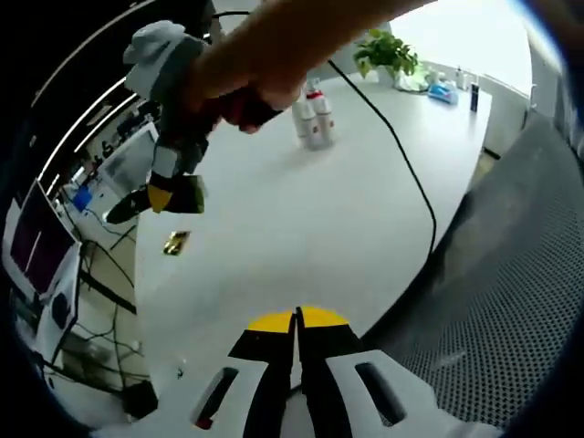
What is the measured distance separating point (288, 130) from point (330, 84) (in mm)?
784

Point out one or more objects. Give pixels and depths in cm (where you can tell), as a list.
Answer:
- sachet (190,193): 18.6 cm
- grey mesh chair (520,274)
- potted plant (388,50)
- black cable (409,165)
- small gold packet (176,242): 35.1 cm

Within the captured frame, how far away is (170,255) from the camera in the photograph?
0.331m

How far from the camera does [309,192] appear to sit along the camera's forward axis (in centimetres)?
34.5

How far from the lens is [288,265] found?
0.842 ft

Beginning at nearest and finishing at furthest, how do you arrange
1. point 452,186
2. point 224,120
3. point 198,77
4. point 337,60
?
point 198,77 → point 452,186 → point 224,120 → point 337,60

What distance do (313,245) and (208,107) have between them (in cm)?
21.3

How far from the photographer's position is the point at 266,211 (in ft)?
1.117

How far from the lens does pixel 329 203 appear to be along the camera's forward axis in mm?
315

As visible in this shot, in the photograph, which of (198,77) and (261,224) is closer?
(198,77)

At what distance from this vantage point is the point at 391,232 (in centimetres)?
24.7

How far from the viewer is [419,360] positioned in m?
0.129

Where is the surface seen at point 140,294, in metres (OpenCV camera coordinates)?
(-0.320, 0.156, 0.280)

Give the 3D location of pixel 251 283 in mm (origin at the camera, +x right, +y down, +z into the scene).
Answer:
(-60, 89, 251)

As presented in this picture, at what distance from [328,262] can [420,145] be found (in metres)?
0.364

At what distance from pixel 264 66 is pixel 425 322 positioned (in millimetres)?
277

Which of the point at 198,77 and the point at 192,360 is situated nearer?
the point at 198,77

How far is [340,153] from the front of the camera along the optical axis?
407 millimetres
